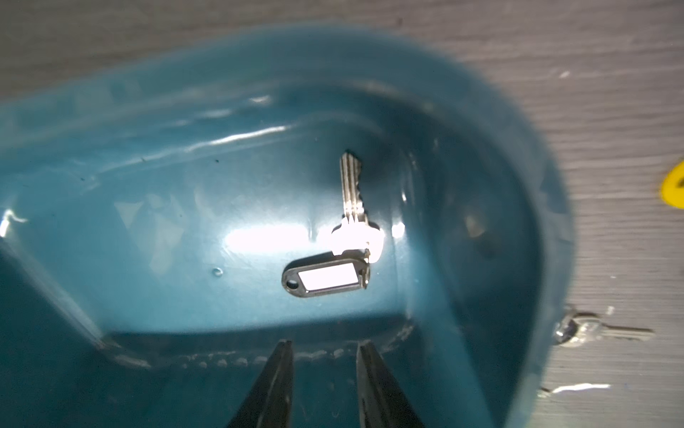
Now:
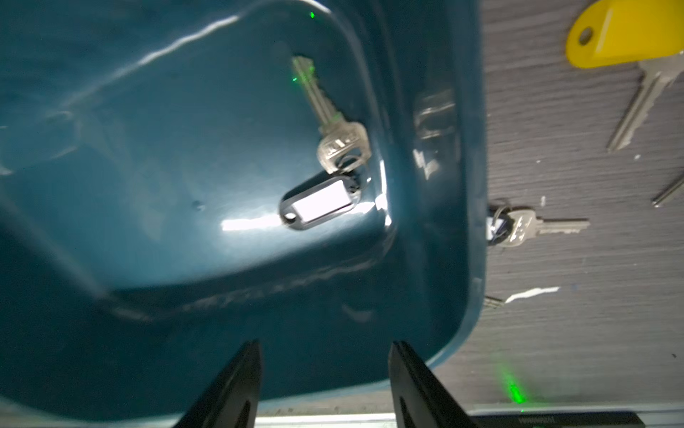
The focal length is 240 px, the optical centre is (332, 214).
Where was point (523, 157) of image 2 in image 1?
[598, 272]
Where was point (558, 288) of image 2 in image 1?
[609, 385]
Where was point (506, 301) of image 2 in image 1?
[553, 391]
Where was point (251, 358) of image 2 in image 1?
on the gripper
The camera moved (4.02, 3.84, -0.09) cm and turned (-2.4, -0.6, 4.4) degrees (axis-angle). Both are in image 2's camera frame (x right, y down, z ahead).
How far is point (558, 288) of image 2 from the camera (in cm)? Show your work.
Same point in image 1: (609, 385)
Lens distortion: small, but non-square pixels can throw off triangulation
Estimated depth ~ 16.4 cm
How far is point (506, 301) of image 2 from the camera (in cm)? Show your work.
Same point in image 1: (553, 391)
Lens distortion: small, but non-square pixels can throw off triangulation
Estimated depth ~ 17.1 cm
